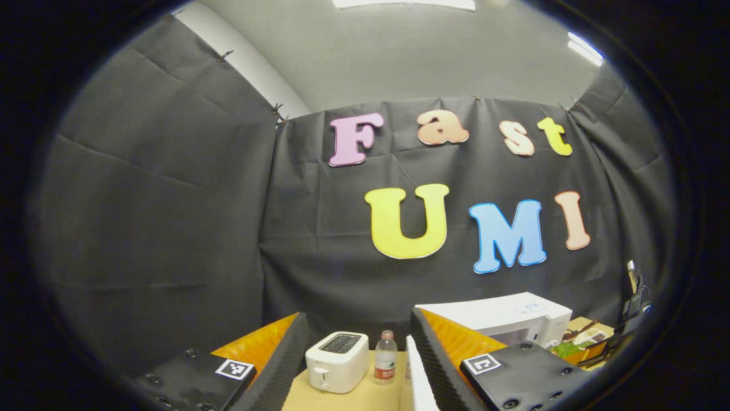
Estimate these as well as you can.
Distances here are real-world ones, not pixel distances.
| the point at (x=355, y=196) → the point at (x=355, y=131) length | 44.9cm |
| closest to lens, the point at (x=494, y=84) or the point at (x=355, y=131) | the point at (x=355, y=131) |
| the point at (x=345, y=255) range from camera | 84.1cm |
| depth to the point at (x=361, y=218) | 89.1cm |
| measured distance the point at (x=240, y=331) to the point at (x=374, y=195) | 89.7cm |
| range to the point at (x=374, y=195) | 92.1cm |
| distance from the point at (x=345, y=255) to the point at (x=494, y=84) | 260.4cm |
